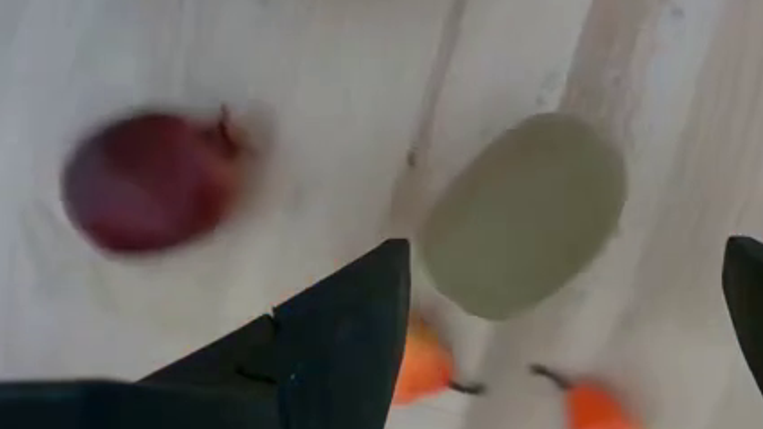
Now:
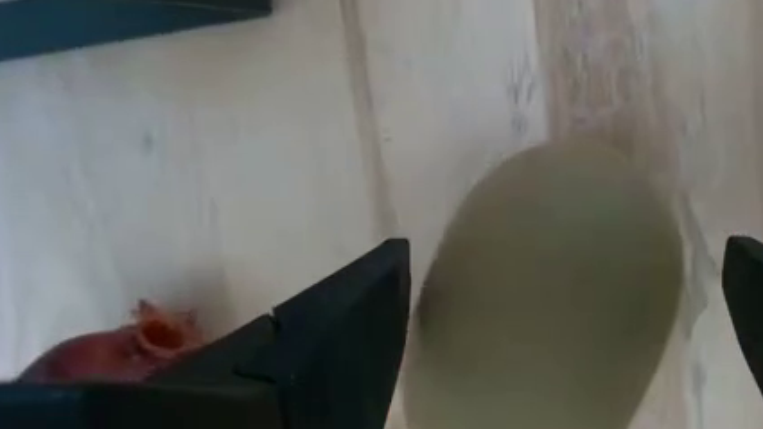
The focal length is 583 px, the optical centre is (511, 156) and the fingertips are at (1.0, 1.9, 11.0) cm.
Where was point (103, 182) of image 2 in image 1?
[207, 12]
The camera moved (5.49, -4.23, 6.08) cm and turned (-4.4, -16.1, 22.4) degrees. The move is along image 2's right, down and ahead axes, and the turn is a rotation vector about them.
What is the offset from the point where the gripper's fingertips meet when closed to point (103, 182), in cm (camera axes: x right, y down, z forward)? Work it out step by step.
Match in image 1: (207, 12)
Lens distortion: small
With the camera's turn undone = (207, 12) rotated by (4.4, 16.1, -22.4) degrees = (351, 69)
Shift in x = 351 - 103 = 248 px
Pixels from centre = 351 - 511 = -160 px
Depth = (focal length * move right - pixels from centre * move ahead) / shift = (583 * 5.49 - (-160) * 6.08) / 248 = (3200.67 - (-972.8)) / 248 = 4173.47 / 248 = 16.8 cm
Right of the camera ~ -11.9 cm
Down from the camera ~ 0.7 cm
Offset = (right, down, depth) - fingertips = (-11.9, 0.7, 16.8) - (1.0, 1.9, 11.0) = (-12.9, -1.2, 5.8) cm
Would closing now pinch that exact spot? no
